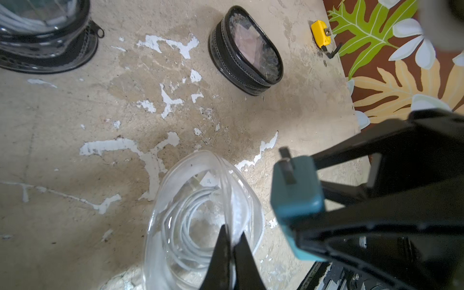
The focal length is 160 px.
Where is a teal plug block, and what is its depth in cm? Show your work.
Location: (297, 199)
Endpoints: (274, 212), (324, 206)
Size in the image = sqrt((324 - 274)^2 + (212 - 206)^2) = 50 px
Physical size ≈ 2.4 cm
Distance = focal length * physical size / size in the image = 160 * 2.4 / 50 = 7.7 cm
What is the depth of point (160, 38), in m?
0.167
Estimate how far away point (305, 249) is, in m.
0.083
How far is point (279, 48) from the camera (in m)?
0.305
